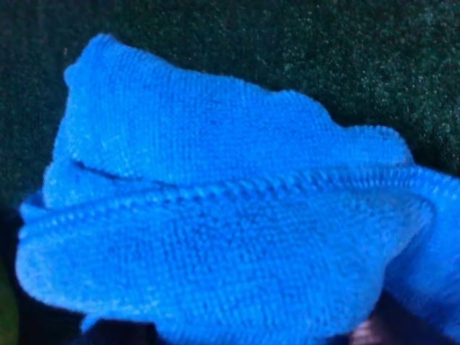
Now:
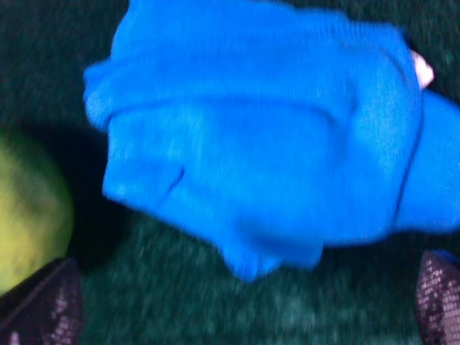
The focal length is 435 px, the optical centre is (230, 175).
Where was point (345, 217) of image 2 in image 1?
out of view
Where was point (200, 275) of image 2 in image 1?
out of view
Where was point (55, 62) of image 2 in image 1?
[13, 134]
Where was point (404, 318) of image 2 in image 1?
out of view
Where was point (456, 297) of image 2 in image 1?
out of view
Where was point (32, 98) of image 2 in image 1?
out of view
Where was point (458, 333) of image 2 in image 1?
out of view
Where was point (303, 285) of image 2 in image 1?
out of view
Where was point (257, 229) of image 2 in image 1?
out of view
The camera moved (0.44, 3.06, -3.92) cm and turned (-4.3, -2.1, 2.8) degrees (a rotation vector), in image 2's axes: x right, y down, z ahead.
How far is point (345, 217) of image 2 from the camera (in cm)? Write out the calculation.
Same point in image 1: out of view, so can't triangulate
Estimated depth ≈ 19.2 cm
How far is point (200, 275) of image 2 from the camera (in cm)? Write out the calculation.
Same point in image 1: out of view, so can't triangulate
Estimated depth ≈ 23.8 cm
